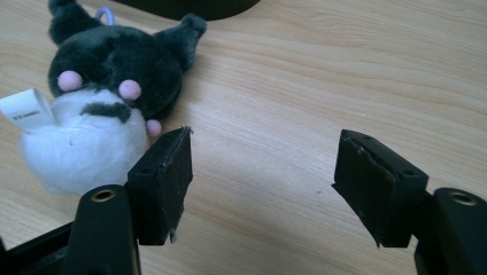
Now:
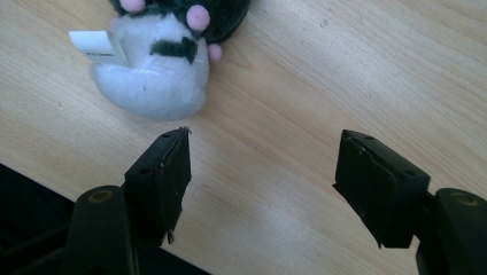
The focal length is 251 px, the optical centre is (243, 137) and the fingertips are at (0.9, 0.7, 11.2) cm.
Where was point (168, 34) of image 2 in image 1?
[100, 99]
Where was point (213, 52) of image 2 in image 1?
[150, 125]
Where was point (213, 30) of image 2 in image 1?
[147, 103]
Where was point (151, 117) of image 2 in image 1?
[79, 181]
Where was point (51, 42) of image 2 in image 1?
out of view
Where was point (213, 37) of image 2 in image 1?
[148, 110]
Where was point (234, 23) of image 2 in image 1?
[168, 99]
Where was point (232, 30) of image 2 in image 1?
[168, 107]
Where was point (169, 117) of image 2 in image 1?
[101, 180]
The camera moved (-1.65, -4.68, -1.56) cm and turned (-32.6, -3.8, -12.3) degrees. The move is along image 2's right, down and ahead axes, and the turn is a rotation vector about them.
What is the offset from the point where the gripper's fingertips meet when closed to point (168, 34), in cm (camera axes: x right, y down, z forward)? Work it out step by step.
Same point in image 1: (100, 99)
Lens distortion: small
Without the rotation = (100, 99) rotated by (32.6, 3.8, 12.3) degrees = (109, -119)
Disparity in y = -119 - 34 = -153 px
Pixels from centre = -119 - 137 = -256 px
Depth = (focal length × move down - pixels from centre × move ahead) / disparity = (251 × (-4.68) - (-256) × (-1.56)) / (-153) = (-1174.68 - 399.36) / (-153) = -1574.04 / (-153) = 10.3 cm
Right of the camera = (x - centre x) × depth / focal length = (168 - 243) × 10.3 / 251 = -3.1 cm
Down from the camera = (y - centre y) × depth / focal length = (34 - 137) × 10.3 / 251 = -4.2 cm
Offset = (right, down, depth) - fingertips = (-3.1, -4.2, 10.3) - (0.9, 0.7, 11.2) = (-4.0, -4.9, -0.9) cm
Between the fingers? no
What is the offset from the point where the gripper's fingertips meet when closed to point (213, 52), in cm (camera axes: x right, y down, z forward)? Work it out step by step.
Same point in image 1: (150, 125)
Lens distortion: small
Without the rotation = (150, 125) rotated by (32.6, 3.8, 12.3) degrees = (172, -62)
Disparity in y = -62 - 52 = -114 px
Pixels from centre = -62 - 137 = -199 px
Depth = (focal length × move down - pixels from centre × move ahead) / disparity = (251 × (-4.68) - (-199) × (-1.56)) / (-114) = (-1174.68 - 310.44) / (-114) = -1485.12 / (-114) = 13.0 cm
Right of the camera = (x - centre x) × depth / focal length = (213 - 243) × 13.0 / 251 = -1.6 cm
Down from the camera = (y - centre y) × depth / focal length = (52 - 137) × 13.0 / 251 = -4.4 cm
Offset = (right, down, depth) - fingertips = (-1.6, -4.4, 13.0) - (0.9, 0.7, 11.2) = (-2.5, -5.1, 1.8) cm
Between the fingers? no
